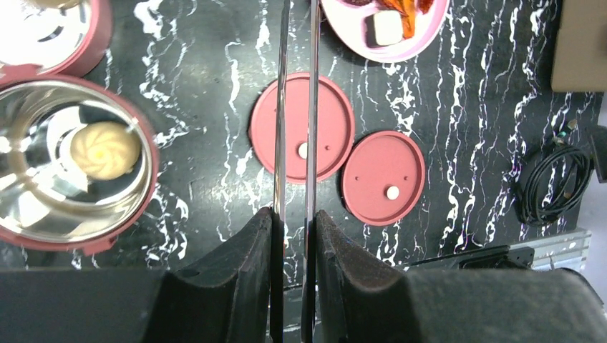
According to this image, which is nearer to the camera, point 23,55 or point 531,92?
point 23,55

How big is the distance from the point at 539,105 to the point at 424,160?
0.275 metres

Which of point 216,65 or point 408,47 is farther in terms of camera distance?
point 408,47

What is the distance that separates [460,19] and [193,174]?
0.456m

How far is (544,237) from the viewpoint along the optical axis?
0.660m

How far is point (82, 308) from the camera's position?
1.22 inches

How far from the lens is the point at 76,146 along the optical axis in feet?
0.991

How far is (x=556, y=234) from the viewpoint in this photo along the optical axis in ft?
2.211

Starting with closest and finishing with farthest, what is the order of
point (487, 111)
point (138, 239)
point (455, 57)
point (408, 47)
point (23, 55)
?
point (23, 55)
point (138, 239)
point (408, 47)
point (455, 57)
point (487, 111)

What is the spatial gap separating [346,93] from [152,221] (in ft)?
0.993

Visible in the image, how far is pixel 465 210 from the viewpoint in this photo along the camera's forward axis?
557mm

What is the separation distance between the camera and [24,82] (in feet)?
0.767

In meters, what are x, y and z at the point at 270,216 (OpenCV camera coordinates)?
(-0.012, 0.018, 0.130)

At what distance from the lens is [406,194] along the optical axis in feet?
1.624

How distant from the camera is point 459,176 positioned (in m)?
0.535

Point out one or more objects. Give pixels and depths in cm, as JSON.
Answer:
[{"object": "bun", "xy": [108, 149], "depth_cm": 30.7}]

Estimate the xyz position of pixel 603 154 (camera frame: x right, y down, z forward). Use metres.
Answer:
(0.391, -0.025, 0.392)

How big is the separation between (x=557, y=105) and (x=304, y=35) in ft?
1.736
